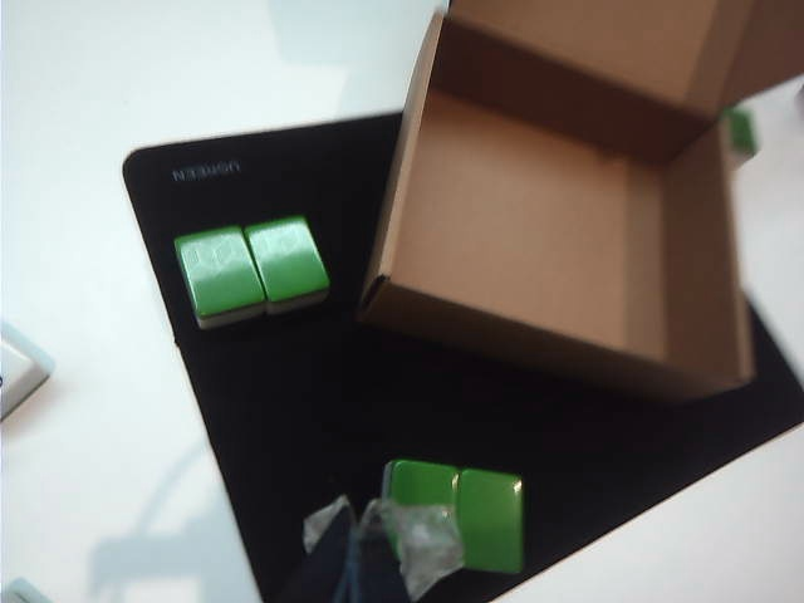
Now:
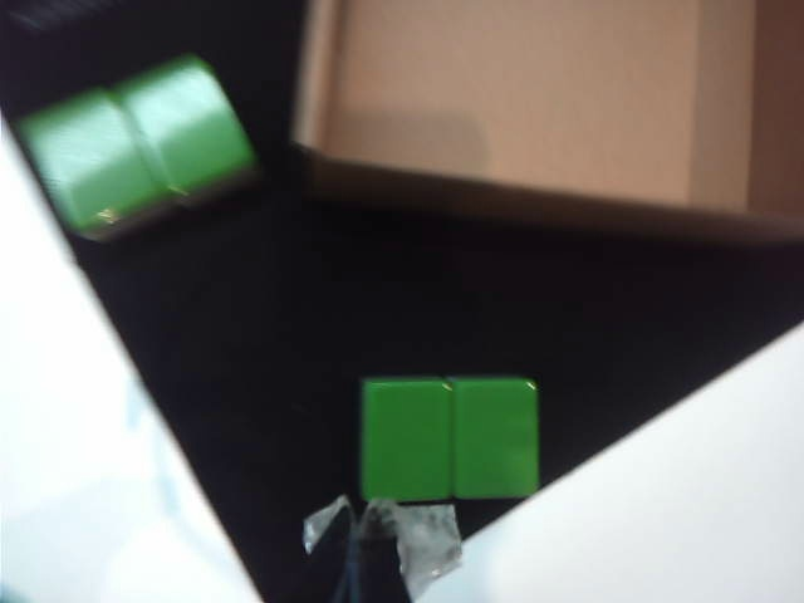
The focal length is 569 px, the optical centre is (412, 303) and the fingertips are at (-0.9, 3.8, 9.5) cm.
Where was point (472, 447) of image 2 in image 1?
[472, 525]
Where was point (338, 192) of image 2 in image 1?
[384, 317]
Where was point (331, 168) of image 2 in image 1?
[393, 292]
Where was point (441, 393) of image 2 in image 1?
[449, 476]
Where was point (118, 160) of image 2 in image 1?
[236, 272]
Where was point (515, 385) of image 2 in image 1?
[507, 478]
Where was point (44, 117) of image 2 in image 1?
[190, 237]
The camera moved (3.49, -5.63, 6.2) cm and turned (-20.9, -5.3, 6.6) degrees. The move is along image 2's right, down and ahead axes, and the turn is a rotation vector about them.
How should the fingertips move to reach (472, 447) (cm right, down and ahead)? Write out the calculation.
Match in image 1: (472, 525)
Lens distortion: small
Without the rotation = (472, 525) rotated by (20.9, 5.3, -6.6) degrees = (533, 298)
Disparity in y = 298 − 447 = -149 px
Pixels from centre = 298 − 303 = -5 px
Depth = (focal length × move down − pixels from centre × move ahead) / disparity = (569 × (-5.63) − (-5) × 6.2) / (-149) = (-3203.47 − (-31)) / (-149) = -3172.47 / (-149) = 21.3 cm
Right of the camera = (x − centre x) × depth / focal length = (472 − 412) × 21.3 / 569 = 2.2 cm
Down from the camera = (y − centre y) × depth / focal length = (447 − 303) × 21.3 / 569 = 5.4 cm
Offset = (right, down, depth) − fingertips = (2.2, 5.4, 21.3) − (-0.9, 3.8, 9.5) = (3.1, 1.6, 11.8) cm
If I closed now, would that point be between the fingertips? no
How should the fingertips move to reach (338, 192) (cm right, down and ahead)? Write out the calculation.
Match in image 1: (384, 317)
Lens distortion: small
Without the rotation = (384, 317) rotated by (20.9, 5.3, -6.6) degrees = (426, 102)
Disparity in y = 102 − 192 = -90 px
Pixels from centre = 102 − 303 = -201 px
Depth = (focal length × move down − pixels from centre × move ahead) / disparity = (569 × (-5.63) − (-201) × 6.2) / (-90) = (-3203.47 − (-1246.2)) / (-90) = -1957.27 / (-90) = 21.7 cm
Right of the camera = (x − centre x) × depth / focal length = (338 − 412) × 21.7 / 569 = -2.8 cm
Down from the camera = (y − centre y) × depth / focal length = (192 − 303) × 21.7 / 569 = -4.2 cm
Offset = (right, down, depth) − fingertips = (-2.8, -4.2, 21.7) − (-0.9, 3.8, 9.5) = (-1.9, -8.0, 12.2) cm
If I closed now, would that point be between the fingertips? no
